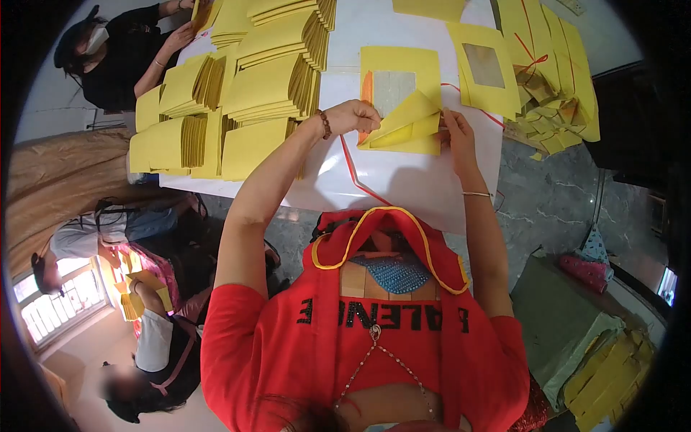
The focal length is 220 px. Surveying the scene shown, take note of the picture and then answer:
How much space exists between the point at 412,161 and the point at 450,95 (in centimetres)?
16.8

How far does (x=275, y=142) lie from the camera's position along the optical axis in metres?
0.380

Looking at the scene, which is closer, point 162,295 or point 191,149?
point 191,149

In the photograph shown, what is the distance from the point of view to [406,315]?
0.190m

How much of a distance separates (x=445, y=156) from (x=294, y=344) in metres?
0.422

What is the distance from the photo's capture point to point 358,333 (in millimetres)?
177

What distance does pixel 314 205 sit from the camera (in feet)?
1.547

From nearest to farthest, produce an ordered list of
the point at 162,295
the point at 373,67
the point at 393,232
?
the point at 393,232 → the point at 373,67 → the point at 162,295

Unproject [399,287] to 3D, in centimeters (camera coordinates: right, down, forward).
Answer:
(5.4, 6.9, 21.2)

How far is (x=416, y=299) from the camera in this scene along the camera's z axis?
201mm

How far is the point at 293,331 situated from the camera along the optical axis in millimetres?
178

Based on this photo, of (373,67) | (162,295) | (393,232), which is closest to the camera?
(393,232)

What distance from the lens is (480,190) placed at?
1.055 feet

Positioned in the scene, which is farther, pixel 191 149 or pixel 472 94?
pixel 191 149

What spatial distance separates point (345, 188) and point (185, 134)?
14.59 inches

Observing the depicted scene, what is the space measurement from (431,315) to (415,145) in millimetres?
308

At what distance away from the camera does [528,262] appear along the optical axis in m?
1.219

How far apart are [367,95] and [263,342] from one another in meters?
0.427

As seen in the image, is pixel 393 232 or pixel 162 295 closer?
pixel 393 232

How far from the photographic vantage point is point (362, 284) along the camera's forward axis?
8.38 inches

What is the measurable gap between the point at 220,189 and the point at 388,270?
0.483 meters

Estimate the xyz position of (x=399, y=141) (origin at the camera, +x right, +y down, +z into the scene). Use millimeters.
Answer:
(101, -146, 390)

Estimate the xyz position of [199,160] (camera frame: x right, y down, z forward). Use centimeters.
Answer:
(-33.6, -13.5, 41.5)
